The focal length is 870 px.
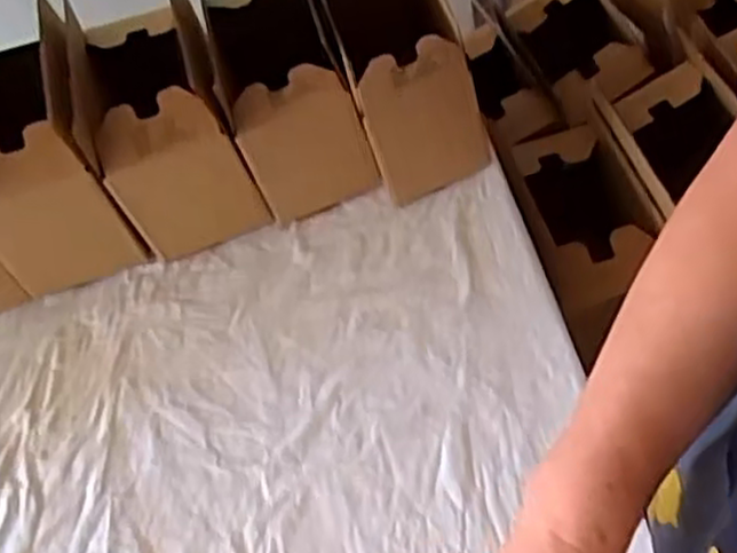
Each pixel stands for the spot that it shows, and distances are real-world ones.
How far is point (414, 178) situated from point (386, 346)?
0.163 metres

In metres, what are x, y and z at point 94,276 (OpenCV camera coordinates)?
(-0.249, -0.003, 0.870)

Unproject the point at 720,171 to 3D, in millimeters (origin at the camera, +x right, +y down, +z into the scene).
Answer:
(163, -48, 383)

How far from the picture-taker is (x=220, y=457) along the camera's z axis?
747mm

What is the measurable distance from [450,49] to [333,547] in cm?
40.5

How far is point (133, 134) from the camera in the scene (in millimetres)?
768

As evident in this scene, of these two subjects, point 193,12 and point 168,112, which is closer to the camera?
point 168,112

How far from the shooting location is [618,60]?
99.4cm

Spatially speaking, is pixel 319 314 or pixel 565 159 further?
pixel 565 159

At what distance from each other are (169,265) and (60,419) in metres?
0.163

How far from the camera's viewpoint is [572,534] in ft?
1.152

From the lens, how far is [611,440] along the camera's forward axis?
36.1 cm

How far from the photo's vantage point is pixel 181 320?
83.9 cm

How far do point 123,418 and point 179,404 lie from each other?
47mm

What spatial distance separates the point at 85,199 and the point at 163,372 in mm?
164

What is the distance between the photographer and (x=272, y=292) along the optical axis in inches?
33.02

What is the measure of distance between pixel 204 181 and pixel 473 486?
1.179ft

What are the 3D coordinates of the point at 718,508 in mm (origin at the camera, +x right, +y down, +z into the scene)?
(147, 98, 356)

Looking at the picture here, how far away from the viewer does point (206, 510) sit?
2.375 feet

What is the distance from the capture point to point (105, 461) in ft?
2.527
